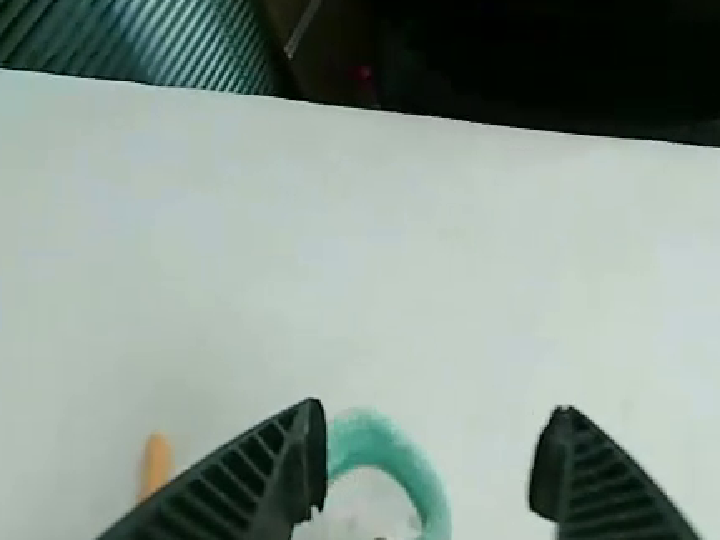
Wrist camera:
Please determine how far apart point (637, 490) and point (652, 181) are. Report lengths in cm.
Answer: 32.4 centimetres.
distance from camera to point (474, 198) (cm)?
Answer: 41.0 centimetres.
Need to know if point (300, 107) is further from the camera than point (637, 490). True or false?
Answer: True.
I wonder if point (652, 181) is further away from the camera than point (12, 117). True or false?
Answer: False.
